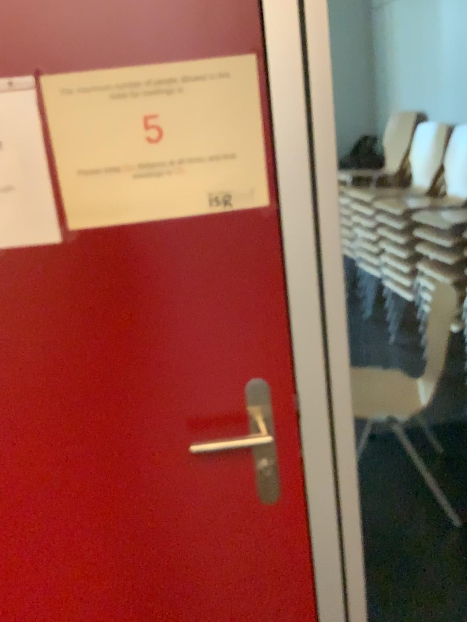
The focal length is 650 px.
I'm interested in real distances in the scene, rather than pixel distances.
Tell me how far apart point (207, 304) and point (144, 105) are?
0.31 meters

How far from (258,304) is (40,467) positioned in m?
0.44

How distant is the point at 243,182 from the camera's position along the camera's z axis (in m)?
0.95

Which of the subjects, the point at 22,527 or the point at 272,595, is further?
the point at 272,595

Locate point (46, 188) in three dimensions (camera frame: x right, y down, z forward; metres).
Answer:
(-0.27, -0.17, 0.92)

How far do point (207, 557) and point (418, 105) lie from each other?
7.02ft

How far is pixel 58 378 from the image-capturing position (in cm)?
101

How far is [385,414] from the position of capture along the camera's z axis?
241 cm

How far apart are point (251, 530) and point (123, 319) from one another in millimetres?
444

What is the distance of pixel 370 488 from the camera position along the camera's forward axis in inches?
104

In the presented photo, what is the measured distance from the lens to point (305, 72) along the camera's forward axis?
3.00 ft

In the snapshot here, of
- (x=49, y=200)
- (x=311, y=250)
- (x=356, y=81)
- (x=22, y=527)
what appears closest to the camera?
(x=49, y=200)

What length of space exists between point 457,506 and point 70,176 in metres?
2.11

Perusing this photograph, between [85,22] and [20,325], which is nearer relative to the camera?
[85,22]

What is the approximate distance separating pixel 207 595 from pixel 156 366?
0.45 meters

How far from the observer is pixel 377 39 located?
8.18 feet

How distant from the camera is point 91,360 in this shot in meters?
1.01

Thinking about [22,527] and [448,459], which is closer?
[22,527]

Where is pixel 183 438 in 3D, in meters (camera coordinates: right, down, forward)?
(-0.08, 0.21, 1.07)

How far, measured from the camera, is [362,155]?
100 inches

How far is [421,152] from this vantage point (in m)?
2.60

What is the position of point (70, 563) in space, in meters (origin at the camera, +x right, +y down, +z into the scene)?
(-0.28, 0.43, 1.11)

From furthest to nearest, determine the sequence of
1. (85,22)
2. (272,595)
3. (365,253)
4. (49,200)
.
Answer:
1. (365,253)
2. (272,595)
3. (49,200)
4. (85,22)
